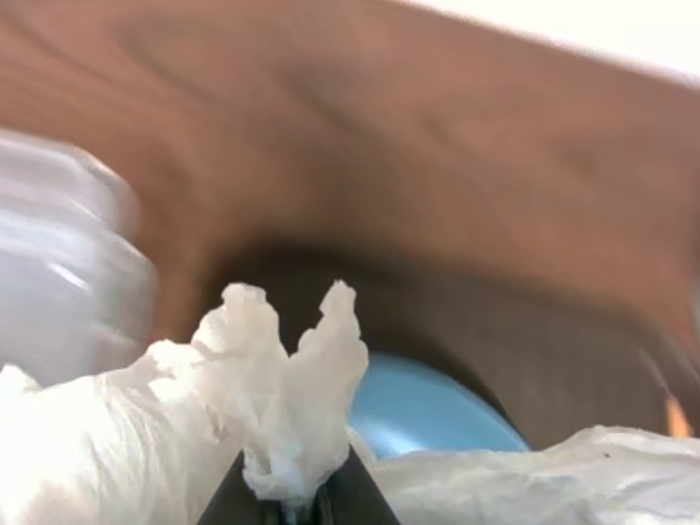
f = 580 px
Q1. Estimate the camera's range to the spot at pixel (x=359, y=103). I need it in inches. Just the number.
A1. 15.0

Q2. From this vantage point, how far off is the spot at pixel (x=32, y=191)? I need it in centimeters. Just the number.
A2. 29.7

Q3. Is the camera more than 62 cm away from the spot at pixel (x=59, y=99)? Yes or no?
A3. No

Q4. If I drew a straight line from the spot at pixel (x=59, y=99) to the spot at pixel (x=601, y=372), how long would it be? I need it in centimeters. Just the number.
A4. 35.9

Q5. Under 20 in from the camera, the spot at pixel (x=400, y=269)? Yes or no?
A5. Yes

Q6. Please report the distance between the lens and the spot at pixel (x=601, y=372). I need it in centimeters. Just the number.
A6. 35.2

